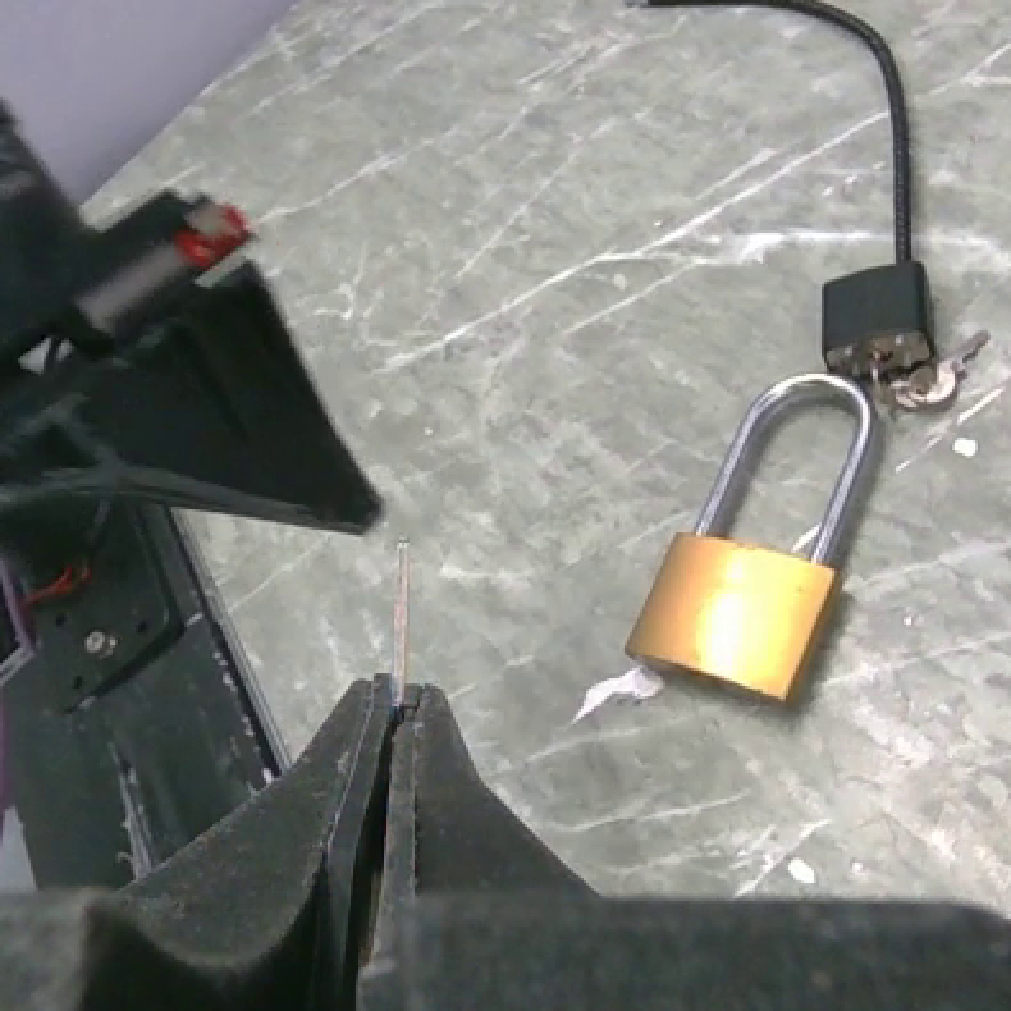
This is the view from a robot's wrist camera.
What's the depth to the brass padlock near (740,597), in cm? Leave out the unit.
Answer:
34.8
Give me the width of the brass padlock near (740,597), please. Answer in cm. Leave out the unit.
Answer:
4.7
